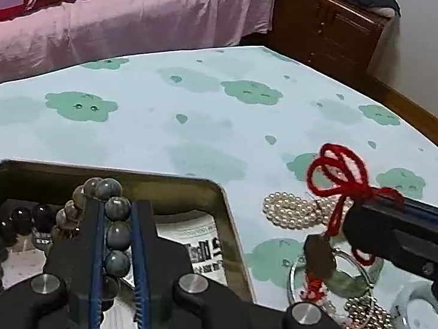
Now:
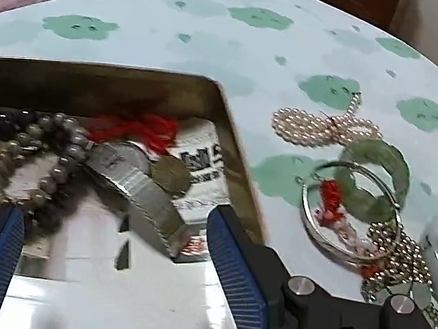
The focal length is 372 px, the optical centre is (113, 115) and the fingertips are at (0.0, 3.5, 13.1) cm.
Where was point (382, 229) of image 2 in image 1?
[358, 304]
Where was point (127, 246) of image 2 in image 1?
out of view
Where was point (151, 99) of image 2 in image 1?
[155, 193]
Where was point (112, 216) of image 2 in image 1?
[126, 306]
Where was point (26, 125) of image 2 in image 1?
[41, 220]
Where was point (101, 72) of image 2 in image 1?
[113, 174]
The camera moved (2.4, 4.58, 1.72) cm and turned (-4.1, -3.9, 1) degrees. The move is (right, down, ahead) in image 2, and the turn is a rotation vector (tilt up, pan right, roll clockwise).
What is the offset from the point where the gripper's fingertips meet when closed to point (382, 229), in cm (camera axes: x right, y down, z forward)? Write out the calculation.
Same point in image 1: (358, 304)
Lens distortion: too large to triangulate
Depth ≈ 17.4 cm
Right of the camera ≈ 16.4 cm
Down from the camera ≈ 6.9 cm
Offset = (right, down, depth) − fingertips = (16.4, 6.9, 17.4) − (0.0, 3.5, 13.1) = (16.4, 3.4, 4.3) cm
If I closed now, would that point be between the fingertips? no
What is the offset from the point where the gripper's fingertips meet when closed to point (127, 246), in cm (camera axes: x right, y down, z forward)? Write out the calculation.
Same point in image 1: out of view, so can't triangulate
Depth ≈ 17.3 cm
Right of the camera ≈ 0.7 cm
Down from the camera ≈ 6.3 cm
Offset = (right, down, depth) − fingertips = (0.7, 6.3, 17.3) − (0.0, 3.5, 13.1) = (0.7, 2.8, 4.2) cm
If I closed now, would that point be between the fingertips? no
